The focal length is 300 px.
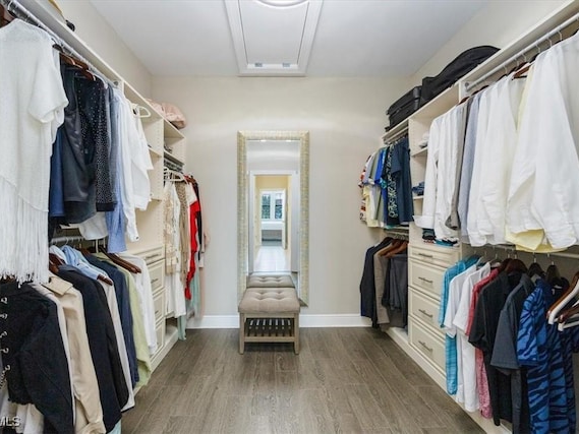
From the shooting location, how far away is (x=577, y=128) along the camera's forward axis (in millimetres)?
1119

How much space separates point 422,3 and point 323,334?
9.14ft

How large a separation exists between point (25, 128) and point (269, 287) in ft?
7.46

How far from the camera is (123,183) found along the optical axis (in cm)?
138

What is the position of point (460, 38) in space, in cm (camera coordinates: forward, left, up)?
(244, -134, 141)

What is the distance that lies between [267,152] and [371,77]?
135 centimetres

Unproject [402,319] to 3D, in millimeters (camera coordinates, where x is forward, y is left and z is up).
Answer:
(2730, -1000, -916)

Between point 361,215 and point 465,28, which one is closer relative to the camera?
point 465,28

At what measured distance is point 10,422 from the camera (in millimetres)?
1036

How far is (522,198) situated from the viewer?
1194 mm

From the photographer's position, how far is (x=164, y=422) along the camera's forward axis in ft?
5.35

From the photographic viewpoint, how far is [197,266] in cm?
287

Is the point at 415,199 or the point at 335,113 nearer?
the point at 415,199

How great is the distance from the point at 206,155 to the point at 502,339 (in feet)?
8.98

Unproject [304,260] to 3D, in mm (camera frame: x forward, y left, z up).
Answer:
(3126, -152, -453)

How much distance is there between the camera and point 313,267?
315 cm

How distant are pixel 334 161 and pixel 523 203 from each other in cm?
208

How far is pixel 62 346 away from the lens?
101cm

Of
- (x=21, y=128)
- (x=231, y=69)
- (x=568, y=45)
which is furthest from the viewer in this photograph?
(x=231, y=69)

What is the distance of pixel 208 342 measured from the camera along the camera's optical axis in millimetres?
2704

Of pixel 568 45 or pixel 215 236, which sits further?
pixel 215 236

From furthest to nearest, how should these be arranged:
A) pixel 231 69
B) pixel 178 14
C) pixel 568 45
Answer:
1. pixel 231 69
2. pixel 178 14
3. pixel 568 45

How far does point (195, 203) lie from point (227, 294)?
1002 millimetres
